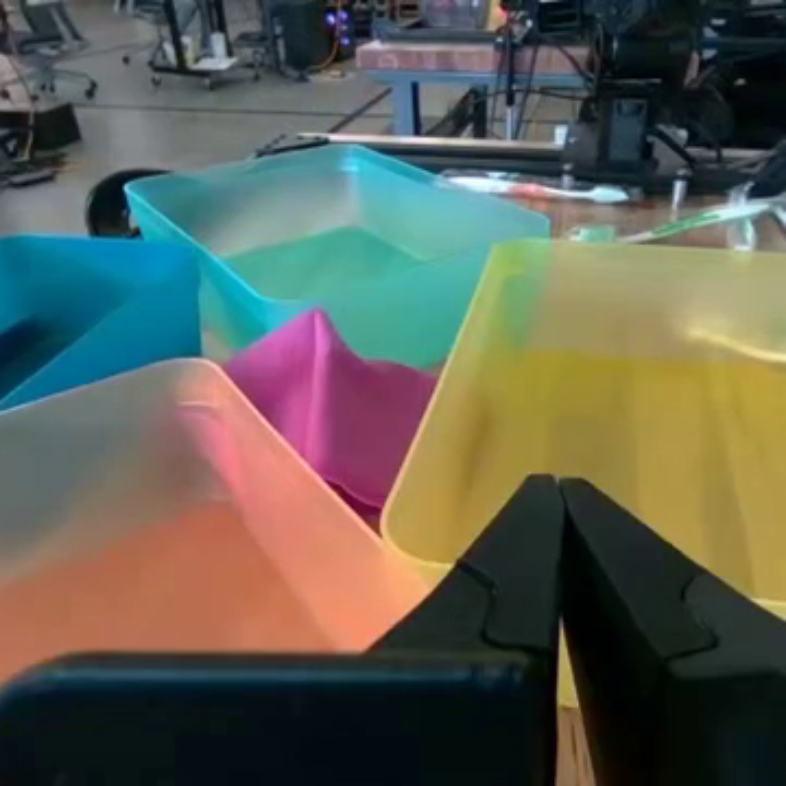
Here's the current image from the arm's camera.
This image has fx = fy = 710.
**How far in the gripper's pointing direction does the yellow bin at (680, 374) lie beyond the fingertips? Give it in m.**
0.339 m

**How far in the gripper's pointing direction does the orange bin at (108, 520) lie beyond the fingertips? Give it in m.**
0.185 m

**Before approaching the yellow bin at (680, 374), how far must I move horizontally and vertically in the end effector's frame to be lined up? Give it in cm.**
10.9 cm right, 8.5 cm down

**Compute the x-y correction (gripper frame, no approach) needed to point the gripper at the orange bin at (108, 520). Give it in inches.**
7.3 in left, 4.2 in down

